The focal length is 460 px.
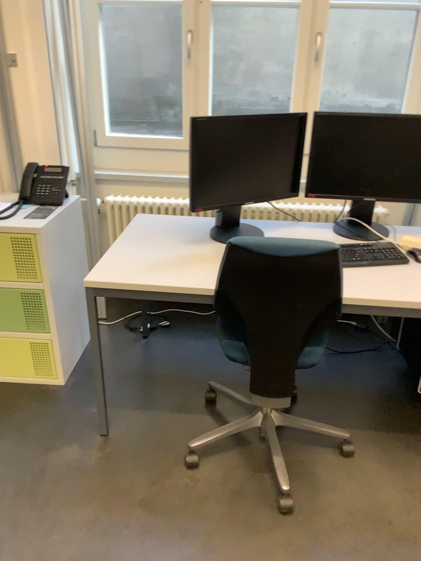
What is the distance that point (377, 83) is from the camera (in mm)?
4297

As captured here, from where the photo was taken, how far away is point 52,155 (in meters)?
2.37

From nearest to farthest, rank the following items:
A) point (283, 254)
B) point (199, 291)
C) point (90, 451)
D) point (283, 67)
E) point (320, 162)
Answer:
point (283, 254), point (199, 291), point (90, 451), point (320, 162), point (283, 67)

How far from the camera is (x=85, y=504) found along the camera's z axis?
65.2 inches

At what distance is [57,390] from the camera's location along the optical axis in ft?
7.27

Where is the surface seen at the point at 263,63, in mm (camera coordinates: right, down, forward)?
(491, -1935, 4258)

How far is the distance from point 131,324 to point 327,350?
44.4 inches

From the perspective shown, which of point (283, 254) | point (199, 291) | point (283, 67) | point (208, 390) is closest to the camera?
point (283, 254)

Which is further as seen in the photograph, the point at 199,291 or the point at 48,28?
the point at 48,28

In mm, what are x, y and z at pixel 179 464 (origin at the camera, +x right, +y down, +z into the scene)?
(-117, 747, 1822)

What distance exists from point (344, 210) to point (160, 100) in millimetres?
2736

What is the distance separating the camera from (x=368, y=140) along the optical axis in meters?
1.95

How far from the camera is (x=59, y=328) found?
7.18 feet

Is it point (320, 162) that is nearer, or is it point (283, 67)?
point (320, 162)

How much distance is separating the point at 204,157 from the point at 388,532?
149cm

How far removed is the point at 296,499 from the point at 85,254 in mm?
1586

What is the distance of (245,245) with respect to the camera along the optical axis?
56.0 inches

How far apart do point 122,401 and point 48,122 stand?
1.42 metres

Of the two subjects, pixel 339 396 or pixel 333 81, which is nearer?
pixel 339 396

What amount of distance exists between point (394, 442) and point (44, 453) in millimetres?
1443

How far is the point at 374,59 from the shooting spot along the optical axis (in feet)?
13.8

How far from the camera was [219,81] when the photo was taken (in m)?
4.21

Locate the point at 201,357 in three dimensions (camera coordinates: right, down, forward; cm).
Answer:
(-4, 44, 248)
